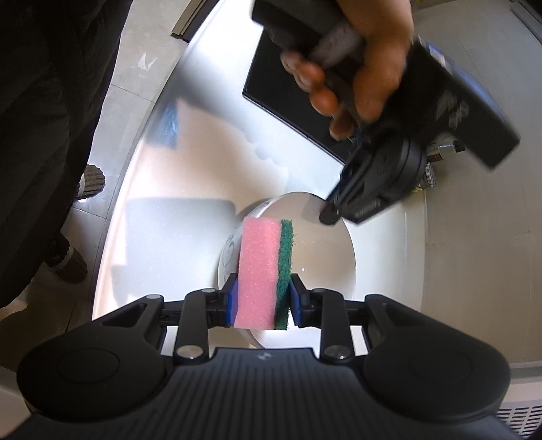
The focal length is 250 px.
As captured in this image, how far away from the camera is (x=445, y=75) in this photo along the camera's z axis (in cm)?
8.0

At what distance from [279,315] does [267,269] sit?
0.087ft

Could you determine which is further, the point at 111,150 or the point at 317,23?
the point at 111,150

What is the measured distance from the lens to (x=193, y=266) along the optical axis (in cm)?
25.6

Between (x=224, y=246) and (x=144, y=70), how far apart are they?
119.3cm

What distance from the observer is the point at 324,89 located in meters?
0.138

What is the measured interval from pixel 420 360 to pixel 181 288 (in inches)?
9.25

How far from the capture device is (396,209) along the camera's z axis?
0.556 m

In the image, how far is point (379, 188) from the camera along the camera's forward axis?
0.465 feet

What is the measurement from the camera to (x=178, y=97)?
26.5cm

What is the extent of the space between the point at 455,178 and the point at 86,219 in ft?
3.990

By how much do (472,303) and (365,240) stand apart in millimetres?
301

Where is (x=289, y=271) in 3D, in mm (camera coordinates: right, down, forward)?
(14, 28, 139)

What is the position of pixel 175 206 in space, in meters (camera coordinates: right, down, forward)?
(-0.090, -0.015, 0.252)

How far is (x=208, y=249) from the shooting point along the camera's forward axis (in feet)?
0.880

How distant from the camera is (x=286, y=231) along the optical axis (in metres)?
0.146

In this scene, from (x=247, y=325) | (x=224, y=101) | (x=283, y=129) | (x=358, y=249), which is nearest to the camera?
(x=247, y=325)

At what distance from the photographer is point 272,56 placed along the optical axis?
1.193ft

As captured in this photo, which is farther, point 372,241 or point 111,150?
point 111,150

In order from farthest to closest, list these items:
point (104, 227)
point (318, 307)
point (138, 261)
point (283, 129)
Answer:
point (104, 227), point (283, 129), point (138, 261), point (318, 307)

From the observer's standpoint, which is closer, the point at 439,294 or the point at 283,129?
the point at 283,129

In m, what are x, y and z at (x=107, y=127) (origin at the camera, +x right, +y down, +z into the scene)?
(-0.669, -0.403, 0.888)

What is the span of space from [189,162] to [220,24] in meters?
0.258
